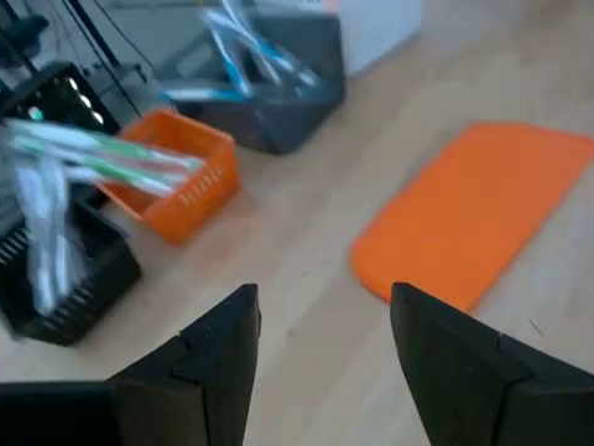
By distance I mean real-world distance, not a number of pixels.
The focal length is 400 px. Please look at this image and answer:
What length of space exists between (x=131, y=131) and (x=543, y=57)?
43.0 cm

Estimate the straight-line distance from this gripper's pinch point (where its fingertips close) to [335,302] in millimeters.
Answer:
183

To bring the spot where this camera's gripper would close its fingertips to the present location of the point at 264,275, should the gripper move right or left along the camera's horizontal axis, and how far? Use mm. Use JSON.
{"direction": "left", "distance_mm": 34}

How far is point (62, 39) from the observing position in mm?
2693

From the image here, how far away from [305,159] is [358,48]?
0.150 meters

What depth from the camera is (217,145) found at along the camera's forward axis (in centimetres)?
38.3

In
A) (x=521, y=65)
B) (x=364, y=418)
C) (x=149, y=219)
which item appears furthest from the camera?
(x=521, y=65)

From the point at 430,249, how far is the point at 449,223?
0.027 metres

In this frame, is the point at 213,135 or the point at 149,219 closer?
the point at 149,219

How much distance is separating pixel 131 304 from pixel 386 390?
0.226m

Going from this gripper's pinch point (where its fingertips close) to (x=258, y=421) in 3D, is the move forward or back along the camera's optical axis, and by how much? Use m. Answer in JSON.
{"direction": "forward", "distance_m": 0.139}

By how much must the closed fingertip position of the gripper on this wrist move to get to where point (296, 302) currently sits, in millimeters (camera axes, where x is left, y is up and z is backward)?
(8, -39, -188)

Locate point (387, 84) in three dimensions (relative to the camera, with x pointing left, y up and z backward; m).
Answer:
(-0.100, 0.152, -0.445)

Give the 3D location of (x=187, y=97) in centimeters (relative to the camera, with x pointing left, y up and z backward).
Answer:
(12.0, 13.7, -43.4)

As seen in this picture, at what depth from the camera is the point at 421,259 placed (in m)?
0.287

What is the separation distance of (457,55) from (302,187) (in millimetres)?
236

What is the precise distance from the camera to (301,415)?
244mm

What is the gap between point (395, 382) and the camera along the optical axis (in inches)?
9.49

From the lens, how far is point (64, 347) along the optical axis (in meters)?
0.334

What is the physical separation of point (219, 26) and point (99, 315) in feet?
1.136

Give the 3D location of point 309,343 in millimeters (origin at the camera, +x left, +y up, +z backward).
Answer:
(-9, -82, -273)

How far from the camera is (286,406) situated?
250mm

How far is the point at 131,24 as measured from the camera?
3168 millimetres

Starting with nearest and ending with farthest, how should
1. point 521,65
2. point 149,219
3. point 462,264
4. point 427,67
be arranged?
point 462,264 → point 149,219 → point 521,65 → point 427,67

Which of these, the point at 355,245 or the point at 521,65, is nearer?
the point at 355,245

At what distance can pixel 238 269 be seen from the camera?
33.5 centimetres

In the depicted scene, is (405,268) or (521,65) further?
(521,65)
